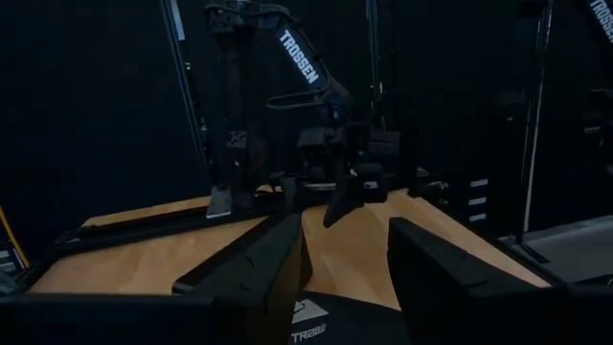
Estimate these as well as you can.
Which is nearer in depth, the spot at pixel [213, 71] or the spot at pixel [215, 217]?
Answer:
spot at pixel [215, 217]
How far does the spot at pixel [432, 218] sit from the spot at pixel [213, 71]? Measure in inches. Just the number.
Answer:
36.6
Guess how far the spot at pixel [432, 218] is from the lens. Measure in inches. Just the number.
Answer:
22.1
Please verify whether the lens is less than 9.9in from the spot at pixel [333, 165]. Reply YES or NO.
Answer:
NO
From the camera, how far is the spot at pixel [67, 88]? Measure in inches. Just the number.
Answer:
41.8
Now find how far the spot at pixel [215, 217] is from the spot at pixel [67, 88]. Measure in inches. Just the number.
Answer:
34.2
